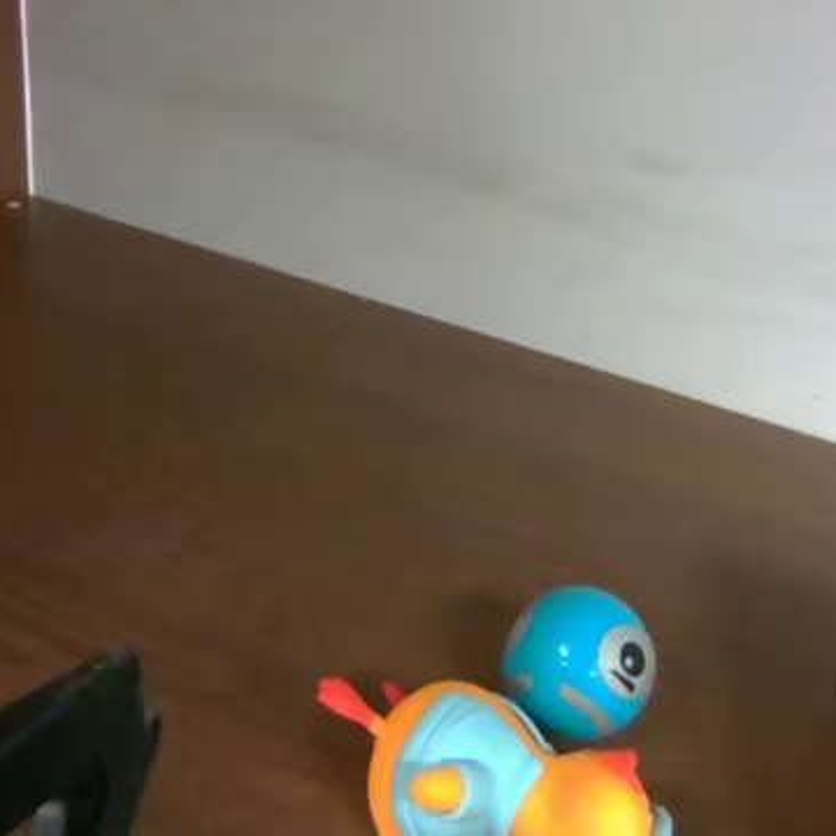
Q: Along the tool's pointing axis, how far past the tip is the orange-and-blue duck toy near column 472, row 776? In cm, please.
A: It's 8.1 centimeters.
Q: what is distance of the blue ball near column 579, row 649 to the camera
In cm, please.
A: Maybe 27.2 centimeters.
Q: State whether the orange-and-blue duck toy near column 472, row 776 appears left or right of the gripper.
A: Left, I think.
Q: My fingers vs the blue ball near column 579, row 649: how far apart, left to right? In cm, please.
A: Around 2.2 centimeters right.
